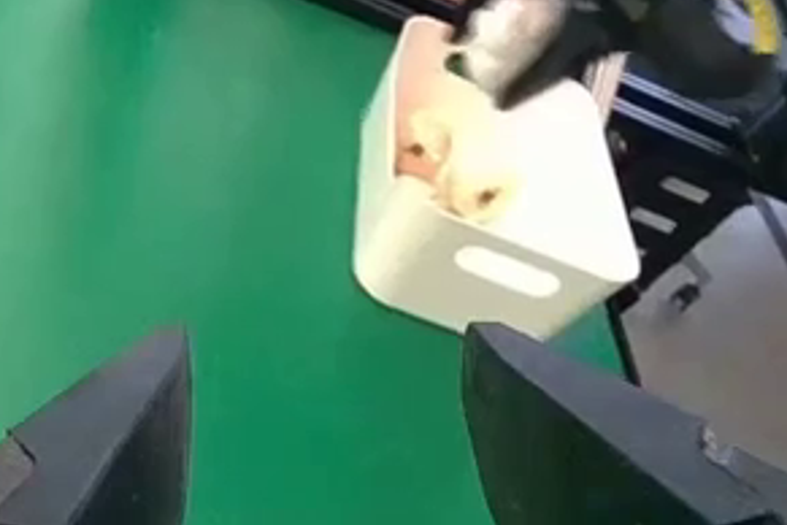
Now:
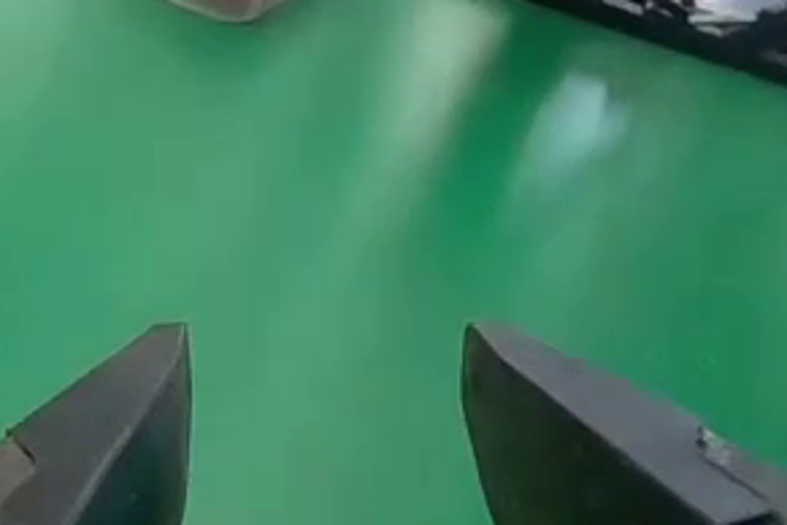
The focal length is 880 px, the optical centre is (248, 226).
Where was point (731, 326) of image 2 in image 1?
[239, 330]
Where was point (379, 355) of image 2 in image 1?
out of view
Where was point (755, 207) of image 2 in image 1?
[293, 182]
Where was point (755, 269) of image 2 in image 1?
[275, 258]
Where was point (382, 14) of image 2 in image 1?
out of view
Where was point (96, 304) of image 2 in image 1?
out of view
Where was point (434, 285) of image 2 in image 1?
out of view
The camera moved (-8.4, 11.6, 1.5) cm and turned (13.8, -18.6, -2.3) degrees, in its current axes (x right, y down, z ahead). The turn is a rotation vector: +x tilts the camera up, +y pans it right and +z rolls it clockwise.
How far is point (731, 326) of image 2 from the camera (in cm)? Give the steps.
In image 1: (239, 330)
Lens distortion: small
With the camera's turn undone = (239, 330) rotated by (-13.8, 18.6, 2.3) degrees = (535, 575)
Parallax in y = 575 - 326 = 249 px
Pixels from centre = 575 - 226 = 349 px
Depth = (focal length * move down - pixels from centre * move ahead) / parallax = (880 * 11.6 - 349 * 1.5) / 249 = (10208 - 523.5) / 249 = 9684.5 / 249 = 38.9 cm
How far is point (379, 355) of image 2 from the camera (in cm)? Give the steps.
In image 1: out of view, so can't triangulate
Estimated depth: about 32.6 cm
